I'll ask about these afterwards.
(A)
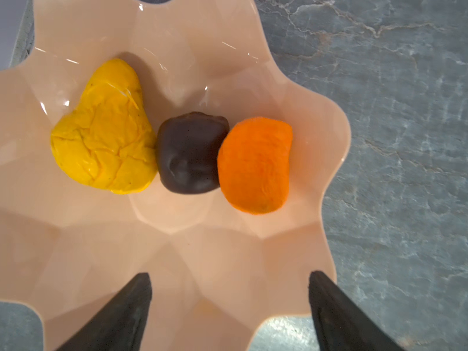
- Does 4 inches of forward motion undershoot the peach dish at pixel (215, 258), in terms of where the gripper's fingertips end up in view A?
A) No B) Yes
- A
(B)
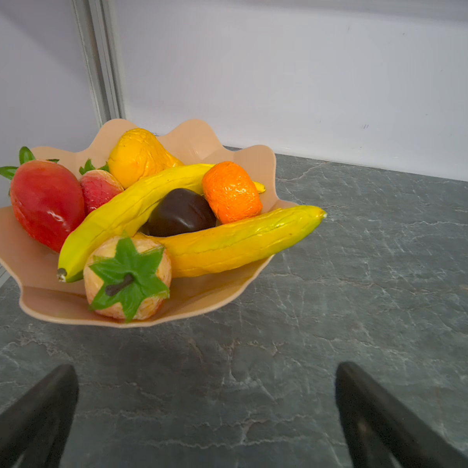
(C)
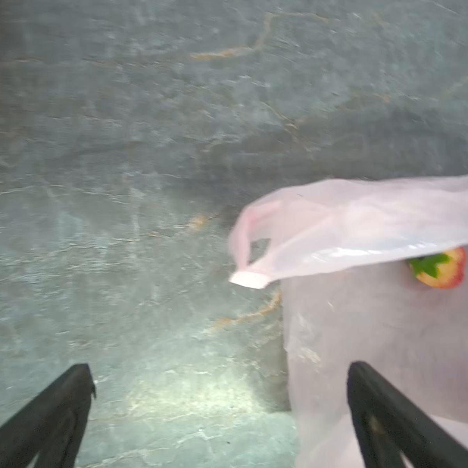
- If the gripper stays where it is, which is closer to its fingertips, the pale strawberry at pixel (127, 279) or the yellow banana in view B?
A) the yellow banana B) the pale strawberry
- B
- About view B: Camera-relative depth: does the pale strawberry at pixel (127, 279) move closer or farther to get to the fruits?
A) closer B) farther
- B
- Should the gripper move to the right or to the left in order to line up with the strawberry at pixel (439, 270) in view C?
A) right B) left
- A
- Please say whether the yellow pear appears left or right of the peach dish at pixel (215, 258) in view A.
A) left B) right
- A
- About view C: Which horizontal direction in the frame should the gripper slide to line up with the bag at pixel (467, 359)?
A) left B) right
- B
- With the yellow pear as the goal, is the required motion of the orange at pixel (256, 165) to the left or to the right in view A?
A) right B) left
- B
